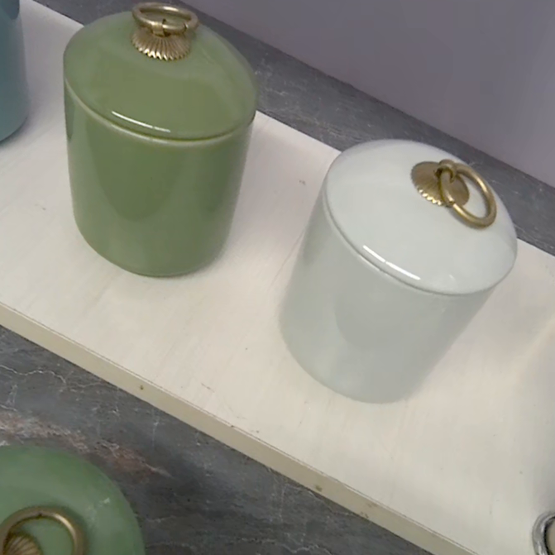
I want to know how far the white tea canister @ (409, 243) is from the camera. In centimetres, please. ~18.8 cm
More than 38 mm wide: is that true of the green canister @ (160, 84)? Yep
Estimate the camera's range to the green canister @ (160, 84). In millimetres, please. ~202 mm
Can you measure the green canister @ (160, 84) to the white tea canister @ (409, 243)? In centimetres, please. ~10.5 cm
